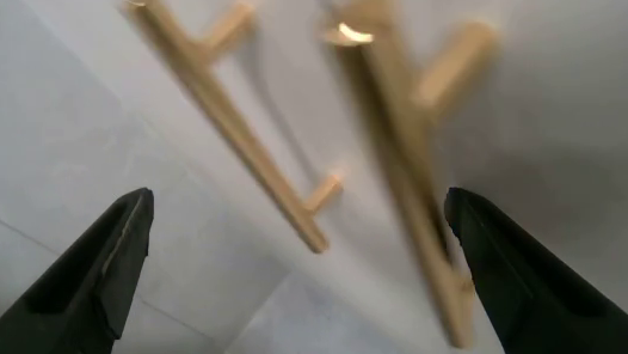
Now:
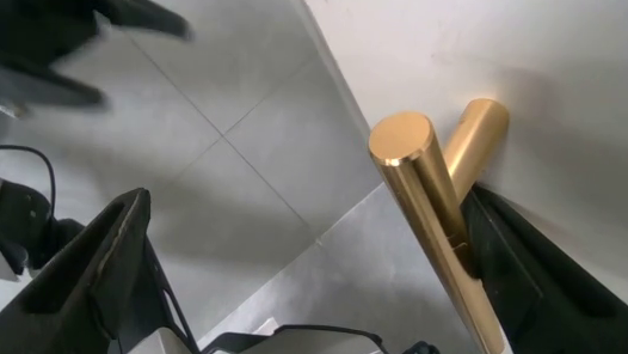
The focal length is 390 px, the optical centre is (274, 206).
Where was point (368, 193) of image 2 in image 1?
[272, 290]
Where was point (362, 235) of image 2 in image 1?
[271, 340]
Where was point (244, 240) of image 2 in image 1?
out of view
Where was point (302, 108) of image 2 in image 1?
[180, 227]
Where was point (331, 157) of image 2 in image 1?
[223, 268]
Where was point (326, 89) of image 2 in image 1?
[203, 205]
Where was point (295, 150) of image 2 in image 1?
[181, 269]
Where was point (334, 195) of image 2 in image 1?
[235, 304]
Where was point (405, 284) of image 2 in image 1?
out of view
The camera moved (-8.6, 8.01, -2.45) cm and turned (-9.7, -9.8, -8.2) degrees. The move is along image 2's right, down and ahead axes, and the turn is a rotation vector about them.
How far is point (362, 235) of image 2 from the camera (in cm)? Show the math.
Same point in image 1: (271, 340)
Lens distortion: small
Corrected for the turn = (271, 340) rotated by (9.7, 9.8, 8.2) degrees = (323, 274)
Shift in x = 323 - 362 = -39 px
Pixels from centre = 323 - 274 = 49 px
Depth = (focal length * move right - pixels from centre * move ahead) / shift = (390 * (-8.6) - 49 * (-2.45)) / (-39) = (-3354 - (-120.05)) / (-39) = -3233.95 / (-39) = 82.9 cm
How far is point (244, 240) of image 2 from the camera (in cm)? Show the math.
Same point in image 1: out of view, so can't triangulate
Depth by eye ~ 79.9 cm
